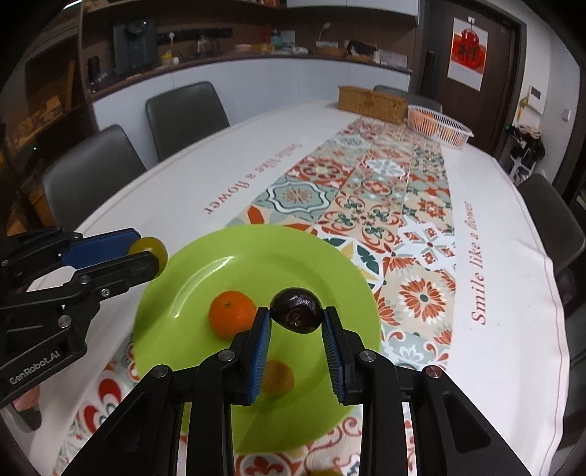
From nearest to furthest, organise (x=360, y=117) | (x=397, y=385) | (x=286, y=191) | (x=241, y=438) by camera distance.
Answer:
(x=397, y=385) < (x=241, y=438) < (x=286, y=191) < (x=360, y=117)

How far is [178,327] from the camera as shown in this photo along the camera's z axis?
18.0 cm

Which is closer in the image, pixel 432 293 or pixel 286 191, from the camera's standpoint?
pixel 432 293

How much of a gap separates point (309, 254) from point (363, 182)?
0.666 feet

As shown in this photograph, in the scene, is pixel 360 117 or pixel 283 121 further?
pixel 360 117

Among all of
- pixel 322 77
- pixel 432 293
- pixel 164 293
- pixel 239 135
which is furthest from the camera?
pixel 322 77

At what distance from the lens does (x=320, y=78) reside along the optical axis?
1.41 meters

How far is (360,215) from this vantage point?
0.30 meters

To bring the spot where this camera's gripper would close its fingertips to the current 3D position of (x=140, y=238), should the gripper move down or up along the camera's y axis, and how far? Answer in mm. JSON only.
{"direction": "up", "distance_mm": 46}

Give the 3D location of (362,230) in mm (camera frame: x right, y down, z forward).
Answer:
(82, -27, 275)

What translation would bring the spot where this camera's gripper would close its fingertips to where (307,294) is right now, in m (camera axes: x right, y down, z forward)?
(0.005, -0.014, -0.010)

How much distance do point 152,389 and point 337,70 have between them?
1.94 m

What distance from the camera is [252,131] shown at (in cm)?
52.9

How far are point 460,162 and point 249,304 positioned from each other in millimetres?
680

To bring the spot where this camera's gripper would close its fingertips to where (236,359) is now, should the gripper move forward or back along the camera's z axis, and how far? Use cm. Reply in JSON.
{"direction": "back", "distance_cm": 5.3}

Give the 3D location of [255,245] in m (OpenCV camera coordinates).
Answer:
(-0.044, -0.007, 0.236)

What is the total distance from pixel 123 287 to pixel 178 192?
29.5 cm

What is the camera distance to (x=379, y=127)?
0.60 metres

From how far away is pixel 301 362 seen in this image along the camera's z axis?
0.17 meters

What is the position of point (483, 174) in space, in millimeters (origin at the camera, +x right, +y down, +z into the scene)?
(555, -230, 466)

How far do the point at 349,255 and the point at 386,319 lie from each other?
0.277 ft

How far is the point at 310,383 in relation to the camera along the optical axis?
5.99 inches

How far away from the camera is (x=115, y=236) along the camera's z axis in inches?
4.48

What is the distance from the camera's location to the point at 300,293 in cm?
11.9

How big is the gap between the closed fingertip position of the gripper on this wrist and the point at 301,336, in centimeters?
6.3

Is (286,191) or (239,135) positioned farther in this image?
(239,135)

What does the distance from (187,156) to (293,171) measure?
0.26 meters
